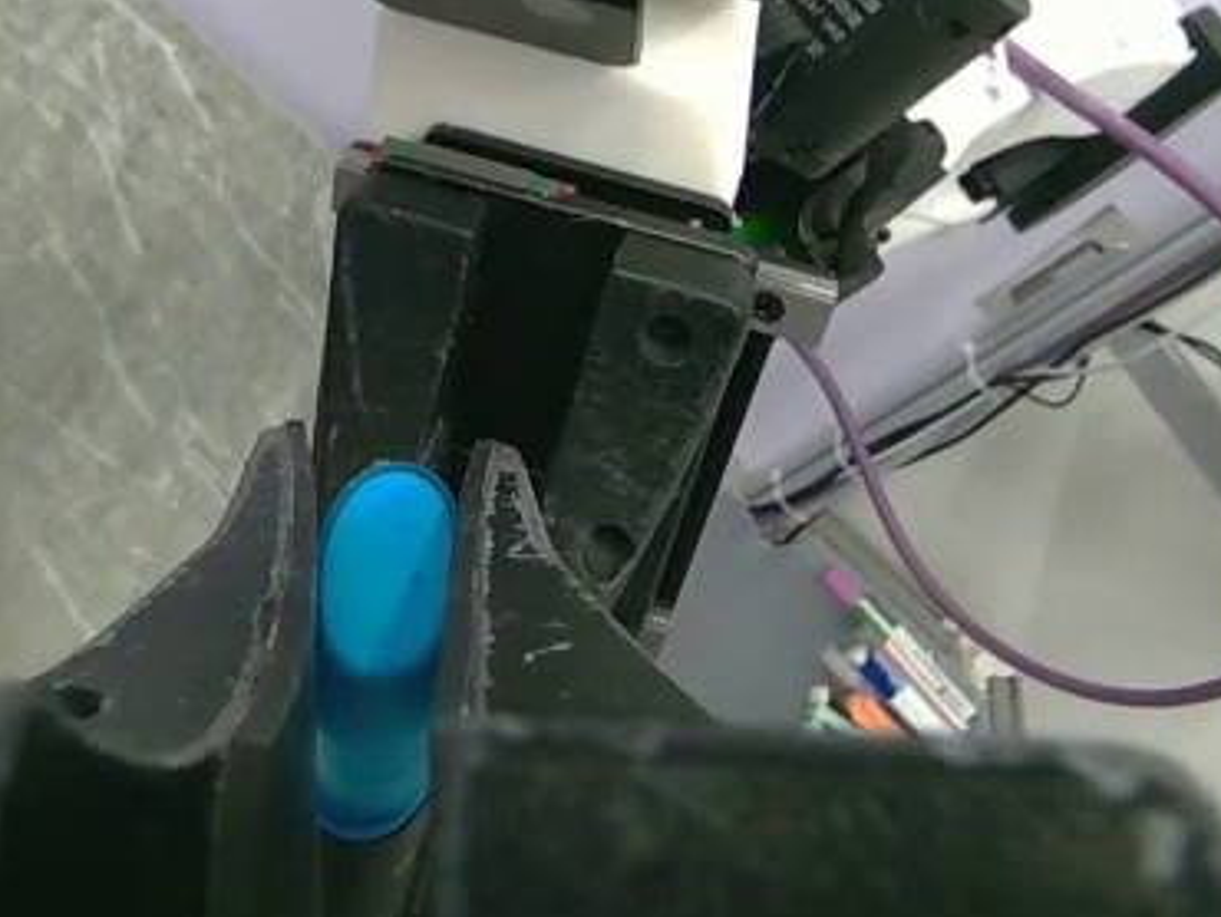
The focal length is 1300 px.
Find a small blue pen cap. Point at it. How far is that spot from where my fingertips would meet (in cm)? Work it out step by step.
Where the fingertips would meet: pixel (412, 469), depth ~ 14.9 cm
Small blue pen cap: pixel (391, 522), depth ~ 12.3 cm
Ahead = object depth - fingertip depth = 12.3 - 14.9 = -2.6 cm
Right of the fingertips ~ -0.1 cm
Down from the fingertips ~ 0.2 cm
Straight-line distance = sqrt(ahead**2 + right**2 + down**2) = sqrt((-2.6)**2 + (-0.1)**2 + 0.2**2) = 2.6 cm
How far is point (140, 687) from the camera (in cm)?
7.9
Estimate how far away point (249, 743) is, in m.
0.074
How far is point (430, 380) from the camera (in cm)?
19.1
